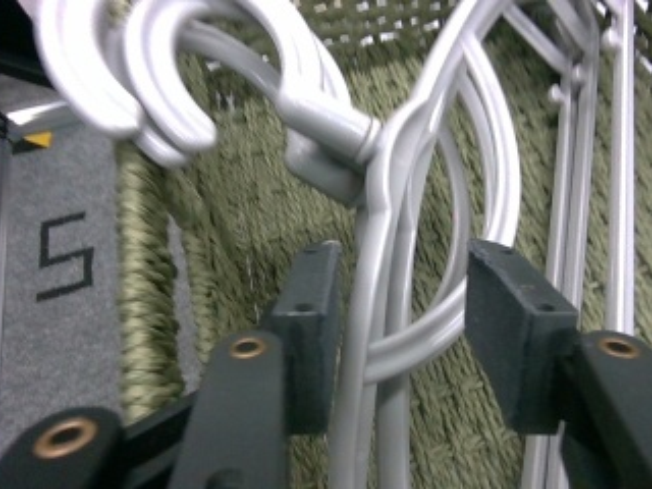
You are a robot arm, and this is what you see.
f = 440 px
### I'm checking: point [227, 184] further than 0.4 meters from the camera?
nope

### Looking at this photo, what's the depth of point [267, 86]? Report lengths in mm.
143 millimeters

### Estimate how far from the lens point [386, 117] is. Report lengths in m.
0.248 meters

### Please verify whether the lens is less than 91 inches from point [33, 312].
yep

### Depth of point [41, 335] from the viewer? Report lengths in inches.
41.5 inches

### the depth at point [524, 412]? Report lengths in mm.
75 millimeters

